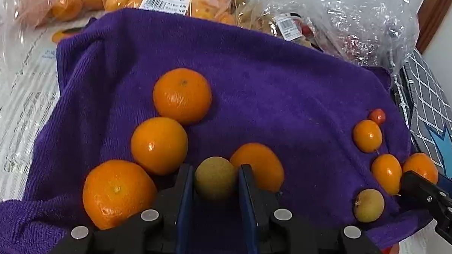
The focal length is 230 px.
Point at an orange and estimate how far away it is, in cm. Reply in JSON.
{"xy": [119, 189], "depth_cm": 9.8}
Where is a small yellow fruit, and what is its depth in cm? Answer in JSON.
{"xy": [215, 179], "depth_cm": 11.0}
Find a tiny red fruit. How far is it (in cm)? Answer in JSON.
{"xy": [378, 116], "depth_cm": 22.7}
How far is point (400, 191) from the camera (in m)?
0.158
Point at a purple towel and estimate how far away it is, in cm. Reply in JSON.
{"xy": [290, 98], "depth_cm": 22.4}
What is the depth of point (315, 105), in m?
0.222
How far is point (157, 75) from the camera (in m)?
0.197
